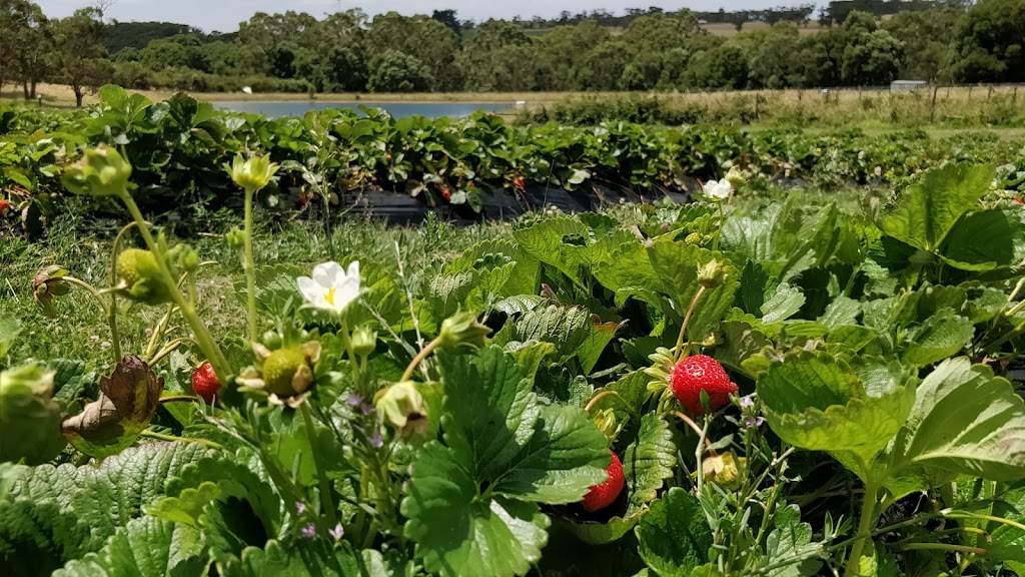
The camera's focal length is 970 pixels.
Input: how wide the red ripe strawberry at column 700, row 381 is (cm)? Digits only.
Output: 2.9
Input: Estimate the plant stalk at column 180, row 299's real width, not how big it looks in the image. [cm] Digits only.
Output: 0.3
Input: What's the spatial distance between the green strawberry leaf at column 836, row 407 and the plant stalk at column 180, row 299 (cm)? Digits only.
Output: 23.2
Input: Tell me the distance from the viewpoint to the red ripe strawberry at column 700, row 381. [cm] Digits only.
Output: 42.7
